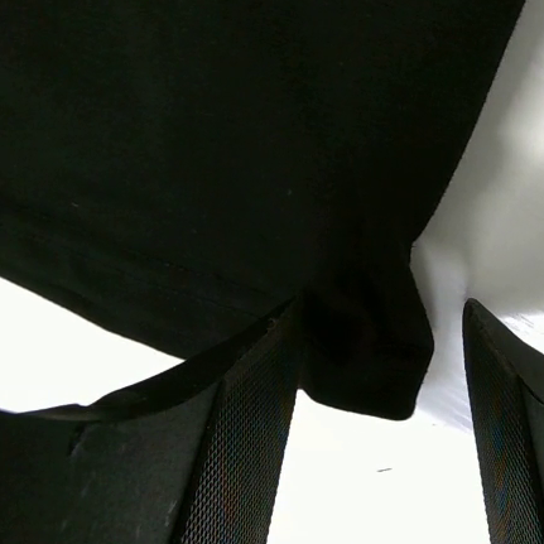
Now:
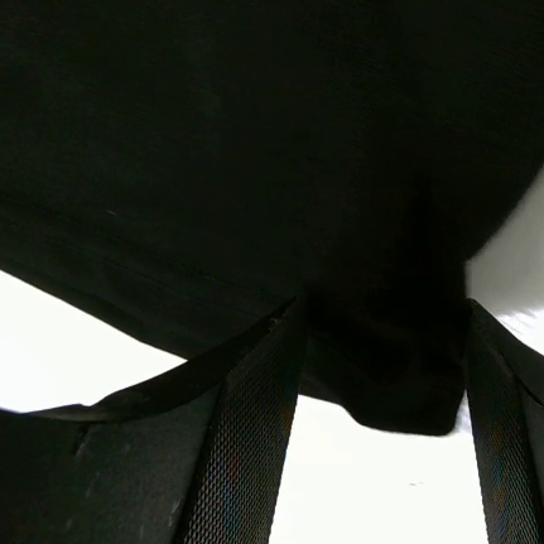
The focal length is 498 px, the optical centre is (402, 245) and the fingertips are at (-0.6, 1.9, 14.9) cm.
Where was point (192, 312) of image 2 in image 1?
[159, 300]
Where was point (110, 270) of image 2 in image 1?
[76, 261]
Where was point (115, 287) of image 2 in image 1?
[85, 278]
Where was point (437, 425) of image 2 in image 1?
[397, 409]
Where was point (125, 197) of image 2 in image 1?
[89, 190]
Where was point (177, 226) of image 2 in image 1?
[139, 216]
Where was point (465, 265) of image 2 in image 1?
[417, 245]
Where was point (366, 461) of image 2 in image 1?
[333, 445]
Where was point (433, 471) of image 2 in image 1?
[397, 455]
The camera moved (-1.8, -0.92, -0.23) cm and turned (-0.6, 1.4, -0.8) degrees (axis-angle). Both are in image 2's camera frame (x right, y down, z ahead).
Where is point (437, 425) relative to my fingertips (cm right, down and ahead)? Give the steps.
Same point in image 1: (397, 409)
Lens distortion: small
Without the rotation = (397, 409) rotated by (0.6, -1.4, 0.8) degrees = (383, 403)
Parallax in x = 383 - 437 = -54 px
Pixels from centre = 383 - 402 = -19 px
Depth = (focal length * move right - pixels from centre * move ahead) / parallax = (498 * (-1.8) - (-19) * (-0.23)) / (-54) = (-896.4 - 4.37) / (-54) = -900.77 / (-54) = 16.7 cm
Right of the camera = (x - centre x) * depth / focal length = (437 - 402) * 16.7 / 498 = 1.2 cm
Down from the camera = (y - centre y) * depth / focal length = (425 - 245) * 16.7 / 498 = 6.0 cm
Offset = (right, down, depth) - fingertips = (1.2, 6.0, 16.7) - (-0.6, 1.9, 14.9) = (1.8, 4.1, 1.8) cm
Is that point where the fingertips would close? no
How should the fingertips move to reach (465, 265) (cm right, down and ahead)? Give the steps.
Same point in image 1: (417, 245)
Lens distortion: small
Without the rotation = (417, 245) rotated by (0.6, -1.4, 0.8) degrees = (405, 240)
Parallax in x = 405 - 465 = -60 px
Pixels from centre = 405 - 402 = 3 px
Depth = (focal length * move right - pixels from centre * move ahead) / parallax = (498 * (-1.8) - 3 * (-0.23)) / (-60) = (-896.4 - (-0.69)) / (-60) = -895.71 / (-60) = 14.9 cm
Right of the camera = (x - centre x) * depth / focal length = (465 - 402) * 14.9 / 498 = 1.9 cm
Down from the camera = (y - centre y) * depth / focal length = (265 - 245) * 14.9 / 498 = 0.6 cm
Offset = (right, down, depth) - fingertips = (1.9, 0.6, 14.9) - (-0.6, 1.9, 14.9) = (2.5, -1.3, 0.0) cm
Is that point where the fingertips would close? maybe
